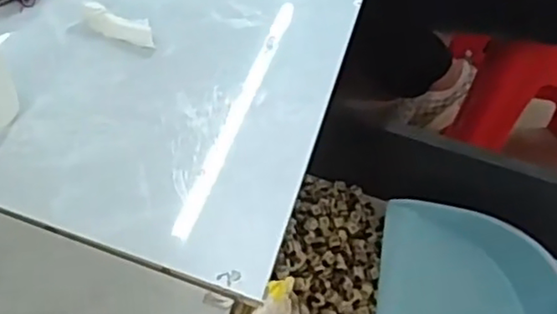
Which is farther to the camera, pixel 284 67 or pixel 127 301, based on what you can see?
pixel 284 67

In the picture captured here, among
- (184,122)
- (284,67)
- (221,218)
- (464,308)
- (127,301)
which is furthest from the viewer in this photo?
(464,308)

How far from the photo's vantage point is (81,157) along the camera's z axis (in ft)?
1.34

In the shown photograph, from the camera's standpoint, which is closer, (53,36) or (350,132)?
(53,36)

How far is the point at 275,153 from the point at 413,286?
14.03 inches

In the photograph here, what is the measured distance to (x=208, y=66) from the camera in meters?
0.47

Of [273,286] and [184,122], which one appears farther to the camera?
[184,122]

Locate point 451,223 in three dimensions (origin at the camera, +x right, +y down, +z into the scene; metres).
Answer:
(0.190, 0.073, 0.763)

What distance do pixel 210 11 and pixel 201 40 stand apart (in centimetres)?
3.9

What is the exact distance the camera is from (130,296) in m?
0.35

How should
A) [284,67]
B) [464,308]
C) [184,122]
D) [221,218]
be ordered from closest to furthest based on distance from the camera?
[221,218], [184,122], [284,67], [464,308]

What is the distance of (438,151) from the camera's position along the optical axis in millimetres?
758

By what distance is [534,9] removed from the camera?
92.7cm

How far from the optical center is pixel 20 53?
0.46 m

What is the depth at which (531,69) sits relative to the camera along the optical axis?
3.592 ft

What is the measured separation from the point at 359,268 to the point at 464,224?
0.13 meters

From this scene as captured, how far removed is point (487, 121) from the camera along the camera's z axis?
115.7 centimetres

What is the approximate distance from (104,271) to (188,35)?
8.64 inches

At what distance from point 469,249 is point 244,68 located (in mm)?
400

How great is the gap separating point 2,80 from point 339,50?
258 mm

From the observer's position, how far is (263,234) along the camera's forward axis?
0.38 metres

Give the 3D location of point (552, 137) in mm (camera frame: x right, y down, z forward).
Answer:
(617, -51, 1567)

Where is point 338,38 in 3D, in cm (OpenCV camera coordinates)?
(4.7, -9.7, 51.4)
